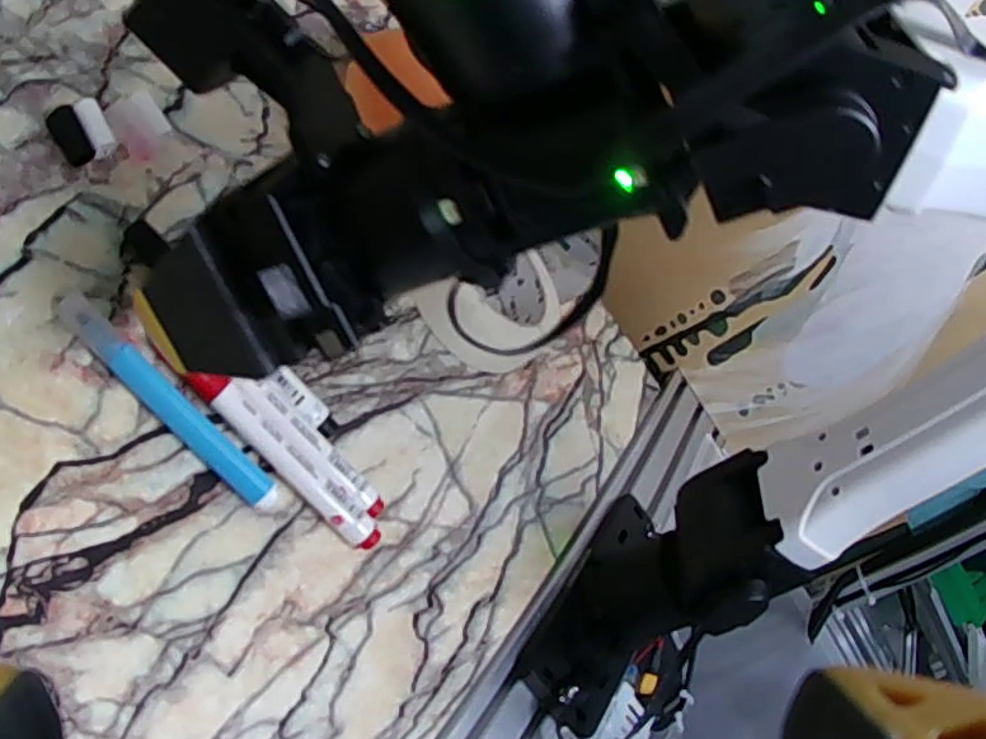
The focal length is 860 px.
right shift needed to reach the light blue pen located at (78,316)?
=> no
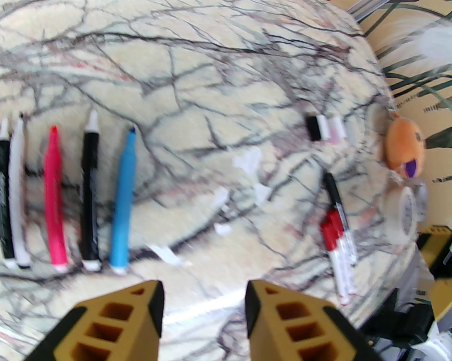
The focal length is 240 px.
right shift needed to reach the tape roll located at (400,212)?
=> yes
